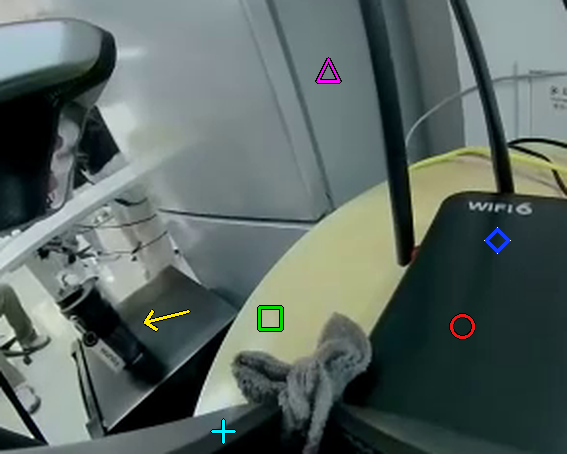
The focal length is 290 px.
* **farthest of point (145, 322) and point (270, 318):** point (145, 322)
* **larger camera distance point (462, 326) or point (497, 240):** point (497, 240)
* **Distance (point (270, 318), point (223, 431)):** 13.7 centimeters
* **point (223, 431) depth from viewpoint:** 7.3 centimeters
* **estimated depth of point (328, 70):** 37.5 centimeters
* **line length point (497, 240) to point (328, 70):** 32.8 centimeters
